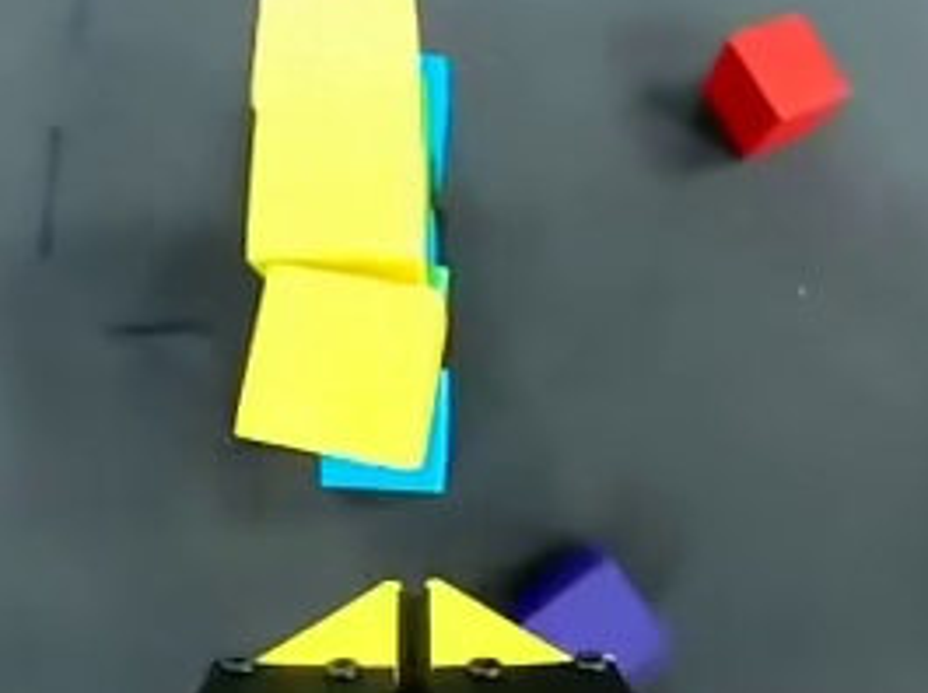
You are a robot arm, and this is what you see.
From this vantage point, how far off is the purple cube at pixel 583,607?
165 millimetres
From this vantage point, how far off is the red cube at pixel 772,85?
189 millimetres
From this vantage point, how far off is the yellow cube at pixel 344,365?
120 millimetres
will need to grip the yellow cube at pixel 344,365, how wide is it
30 millimetres
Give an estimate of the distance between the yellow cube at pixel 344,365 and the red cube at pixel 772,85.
154 millimetres
